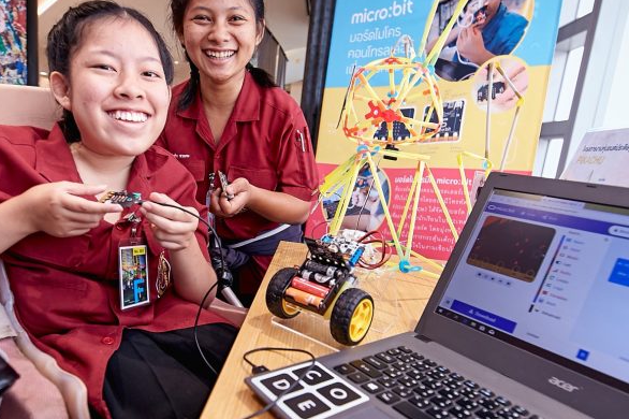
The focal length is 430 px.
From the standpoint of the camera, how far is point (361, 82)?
117 cm

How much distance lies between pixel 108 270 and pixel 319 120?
2572 mm

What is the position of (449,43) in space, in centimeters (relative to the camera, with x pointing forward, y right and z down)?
(257, 74, -91)

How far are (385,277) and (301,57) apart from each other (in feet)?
22.9

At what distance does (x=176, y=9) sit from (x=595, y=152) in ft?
4.05

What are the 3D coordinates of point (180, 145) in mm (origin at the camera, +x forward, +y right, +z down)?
(1399, -441, -202)

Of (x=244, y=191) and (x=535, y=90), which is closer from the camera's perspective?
(x=244, y=191)

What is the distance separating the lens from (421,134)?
1106mm

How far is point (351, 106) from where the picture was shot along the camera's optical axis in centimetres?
122

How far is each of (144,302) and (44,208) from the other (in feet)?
0.87

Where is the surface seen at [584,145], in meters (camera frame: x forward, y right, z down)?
(1.02, 0.59, -0.13)

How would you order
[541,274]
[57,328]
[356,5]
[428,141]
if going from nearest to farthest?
1. [541,274]
2. [57,328]
3. [428,141]
4. [356,5]

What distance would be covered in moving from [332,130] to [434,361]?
2576 millimetres

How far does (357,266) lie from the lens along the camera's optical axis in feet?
3.64

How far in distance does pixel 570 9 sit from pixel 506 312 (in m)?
2.86

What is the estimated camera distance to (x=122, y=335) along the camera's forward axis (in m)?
0.74

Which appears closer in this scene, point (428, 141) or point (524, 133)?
point (428, 141)

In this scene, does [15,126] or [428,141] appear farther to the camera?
[428,141]

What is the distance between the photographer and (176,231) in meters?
0.77

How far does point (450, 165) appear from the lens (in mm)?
2526

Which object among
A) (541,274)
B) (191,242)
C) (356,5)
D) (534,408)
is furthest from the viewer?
(356,5)

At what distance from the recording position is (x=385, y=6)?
2851 mm

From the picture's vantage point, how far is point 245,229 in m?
1.43
